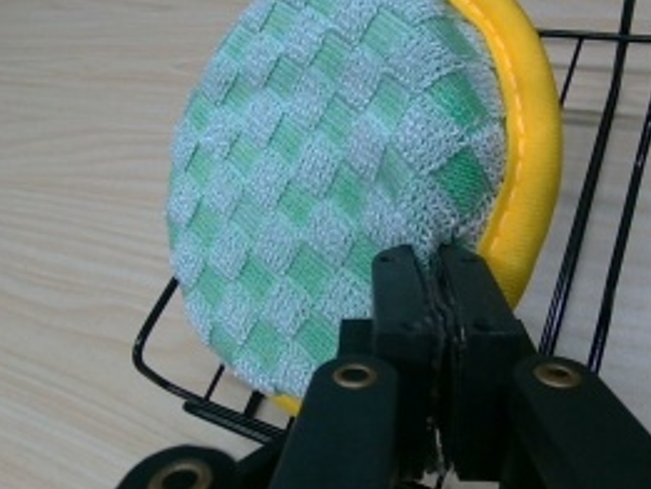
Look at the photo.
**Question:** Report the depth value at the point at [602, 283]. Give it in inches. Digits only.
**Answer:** 7.8

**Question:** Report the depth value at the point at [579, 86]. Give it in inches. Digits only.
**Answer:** 9.7

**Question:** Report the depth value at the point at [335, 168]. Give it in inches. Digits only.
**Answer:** 4.9

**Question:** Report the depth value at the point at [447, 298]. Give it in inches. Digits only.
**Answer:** 3.4

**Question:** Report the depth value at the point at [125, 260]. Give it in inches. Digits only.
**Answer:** 11.8

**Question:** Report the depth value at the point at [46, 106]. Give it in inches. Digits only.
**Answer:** 16.0

